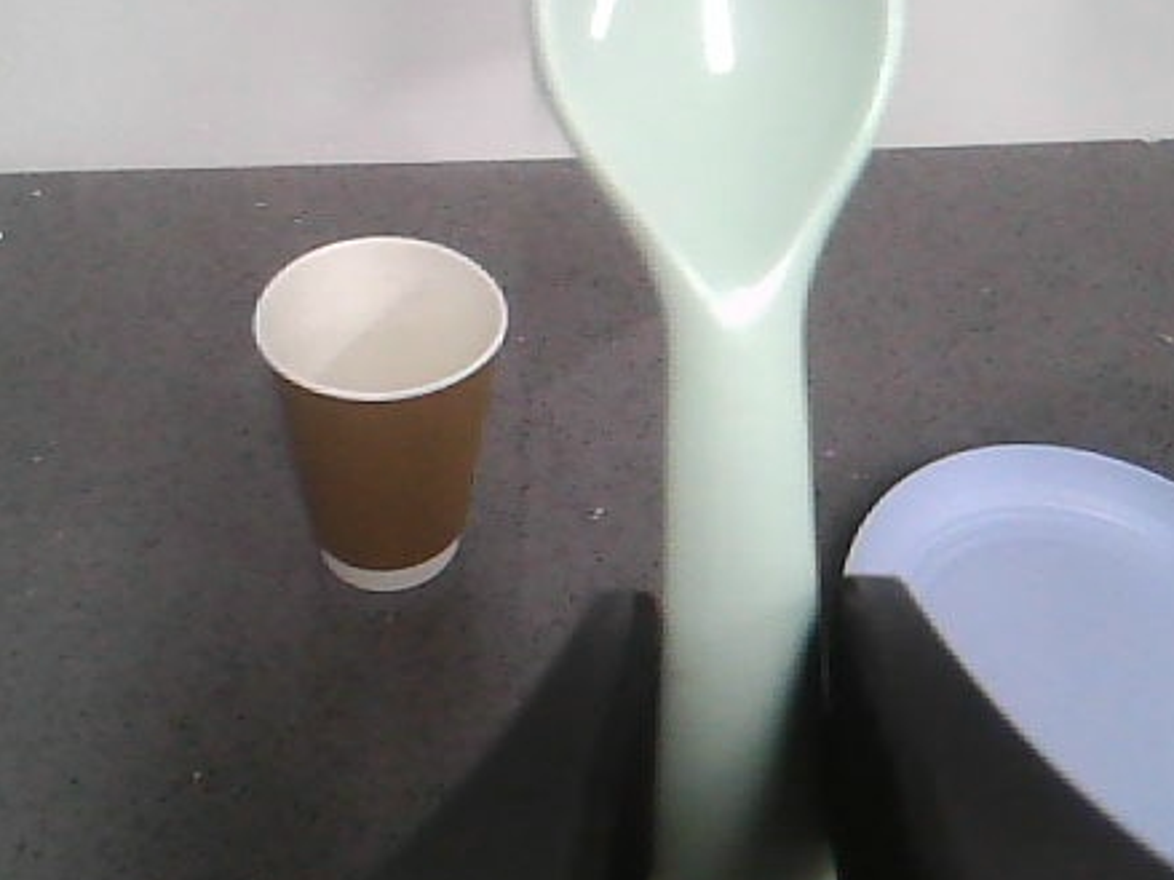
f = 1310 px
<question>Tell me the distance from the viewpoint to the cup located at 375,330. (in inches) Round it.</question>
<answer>I'd say 21 inches.</answer>
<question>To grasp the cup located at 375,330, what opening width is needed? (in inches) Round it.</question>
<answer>Approximately 3 inches.</answer>
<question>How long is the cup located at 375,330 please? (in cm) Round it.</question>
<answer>It comes to about 14 centimetres.</answer>
